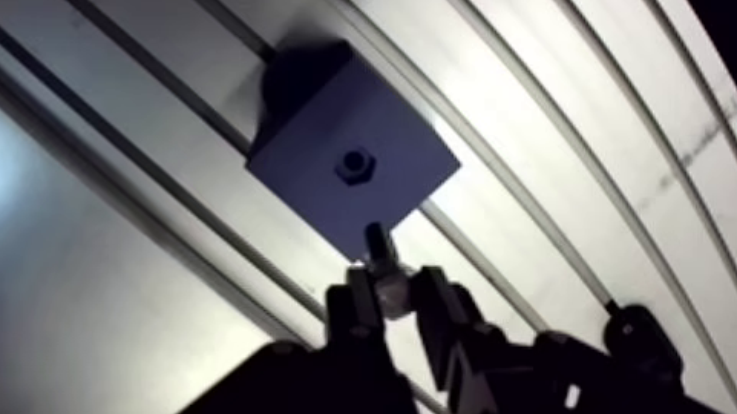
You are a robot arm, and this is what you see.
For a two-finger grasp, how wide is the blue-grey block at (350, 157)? 7.4 centimeters.
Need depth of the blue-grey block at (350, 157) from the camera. 28.2 centimeters.
